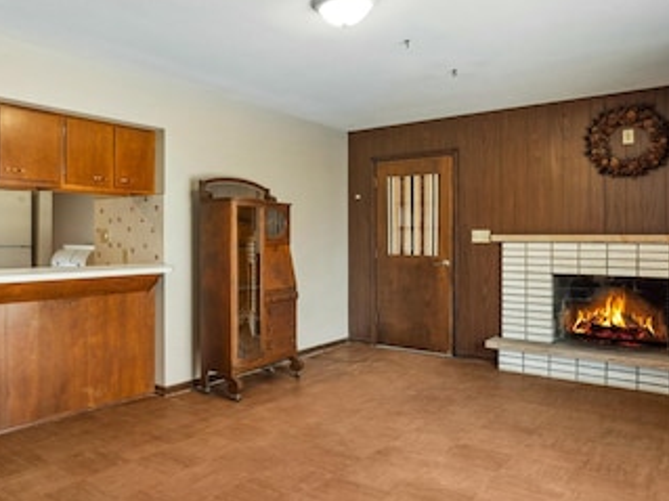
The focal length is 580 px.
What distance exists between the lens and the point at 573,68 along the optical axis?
468 centimetres

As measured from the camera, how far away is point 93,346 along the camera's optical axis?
3888mm

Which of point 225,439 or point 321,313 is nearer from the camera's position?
point 225,439

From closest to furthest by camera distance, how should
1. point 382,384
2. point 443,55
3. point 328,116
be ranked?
point 443,55
point 382,384
point 328,116

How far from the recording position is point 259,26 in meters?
3.38

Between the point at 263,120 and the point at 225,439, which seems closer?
the point at 225,439

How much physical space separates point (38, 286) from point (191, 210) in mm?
1522

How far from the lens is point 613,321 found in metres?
5.75

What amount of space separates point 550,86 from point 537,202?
1130 mm

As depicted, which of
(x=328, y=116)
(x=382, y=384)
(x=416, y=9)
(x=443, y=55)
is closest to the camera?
(x=416, y=9)

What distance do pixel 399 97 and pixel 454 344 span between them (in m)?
2.57

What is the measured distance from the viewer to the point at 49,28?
3145 mm

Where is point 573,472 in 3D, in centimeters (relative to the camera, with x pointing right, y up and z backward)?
(120, -117, -338)

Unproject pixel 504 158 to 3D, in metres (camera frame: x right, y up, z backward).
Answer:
(1.57, 0.91, -6.01)

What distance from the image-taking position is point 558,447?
377 cm

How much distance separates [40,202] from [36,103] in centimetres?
238

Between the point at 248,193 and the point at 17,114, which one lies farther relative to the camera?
the point at 248,193

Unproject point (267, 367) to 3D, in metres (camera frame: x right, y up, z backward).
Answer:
(-0.63, -1.03, -5.11)

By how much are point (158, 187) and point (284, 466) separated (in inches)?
93.8

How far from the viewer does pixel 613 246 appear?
17.7 feet

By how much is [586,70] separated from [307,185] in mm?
2633

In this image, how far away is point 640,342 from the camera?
559 cm

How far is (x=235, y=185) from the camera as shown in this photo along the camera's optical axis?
4997 millimetres
